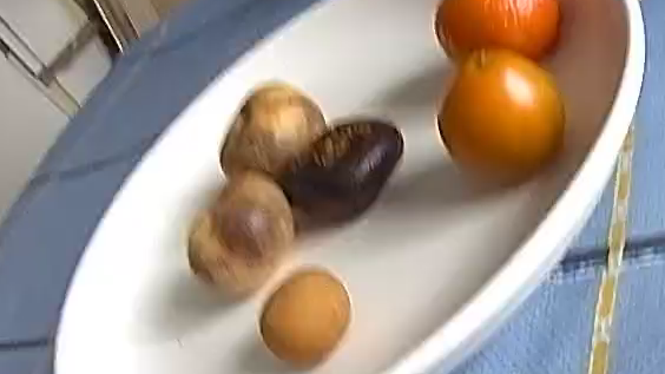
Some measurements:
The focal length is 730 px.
Should the camera swing left or right to carry the orange at [506, 5] away from the centre of the view?
1) right
2) left
-> 2)
Suppose someone mistakenly exchanged the positions of the orange at [506, 5] and the small tan fruit at [309, 308]. Would the orange at [506, 5] end up on the left or right of the small tan fruit at [309, 308] from this camera's view?
1) right
2) left
-> 2)
If y increases upward from the bottom of the image, is the y of the small tan fruit at [309, 308] minus the y of the orange at [506, 5] positive or negative?
1) positive
2) negative
-> 2)
